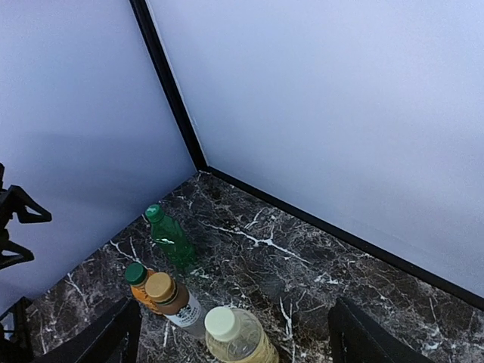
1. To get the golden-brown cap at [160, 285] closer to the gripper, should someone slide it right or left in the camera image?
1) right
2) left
1
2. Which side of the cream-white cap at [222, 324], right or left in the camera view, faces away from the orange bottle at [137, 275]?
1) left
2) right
2
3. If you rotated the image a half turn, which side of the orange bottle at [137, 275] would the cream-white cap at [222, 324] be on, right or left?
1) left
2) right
1
